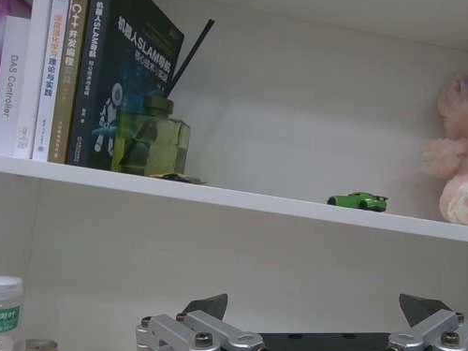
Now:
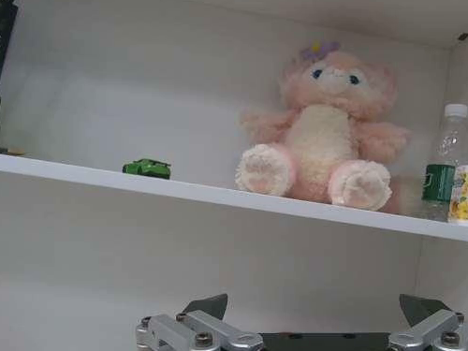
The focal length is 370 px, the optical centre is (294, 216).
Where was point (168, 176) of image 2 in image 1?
[383, 209]
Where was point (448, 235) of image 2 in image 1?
out of view
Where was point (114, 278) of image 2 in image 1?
[272, 302]
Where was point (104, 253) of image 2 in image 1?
[262, 277]
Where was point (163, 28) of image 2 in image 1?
[322, 55]
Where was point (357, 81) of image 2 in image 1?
out of view
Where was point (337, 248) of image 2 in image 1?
out of view
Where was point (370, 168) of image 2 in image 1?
out of view
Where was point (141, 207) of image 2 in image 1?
[299, 231]
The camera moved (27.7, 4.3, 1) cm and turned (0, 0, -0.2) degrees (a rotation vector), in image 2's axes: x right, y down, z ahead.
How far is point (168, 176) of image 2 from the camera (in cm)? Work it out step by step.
In image 1: (383, 209)
Lens distortion: small
Without the rotation = (383, 209) rotated by (0, 0, 0.2) degrees = (383, 209)
Disparity in x = 383 - 168 = 215 px
Pixels from centre = 383 - 294 = 89 px
Depth = (focal length * move right - pixels from centre * move ahead) / disparity = (370 * 27.7 - 89 * 1) / 215 = (10249 - 89) / 215 = 10160 / 215 = 47.3 cm
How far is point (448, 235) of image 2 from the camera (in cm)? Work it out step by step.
In image 1: out of view, so can't triangulate
Depth by eye ~ 43.7 cm
